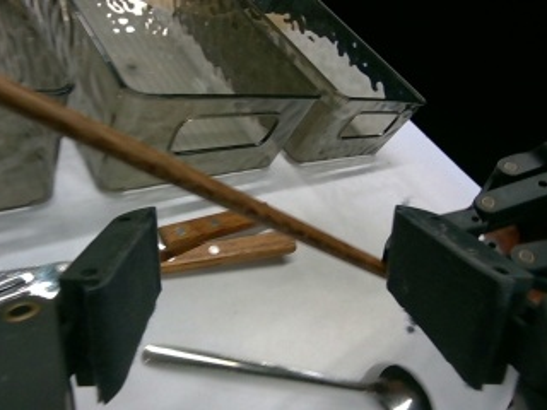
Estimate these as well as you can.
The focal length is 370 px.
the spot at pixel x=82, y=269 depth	0.070 meters.
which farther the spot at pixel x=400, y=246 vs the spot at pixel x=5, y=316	The spot at pixel x=400, y=246.
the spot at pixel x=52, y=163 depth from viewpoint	0.177 meters.
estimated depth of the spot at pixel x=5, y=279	0.159 meters.
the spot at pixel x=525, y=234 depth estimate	0.177 meters.
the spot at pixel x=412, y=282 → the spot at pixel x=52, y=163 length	0.171 meters.
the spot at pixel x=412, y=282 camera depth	0.094 meters.
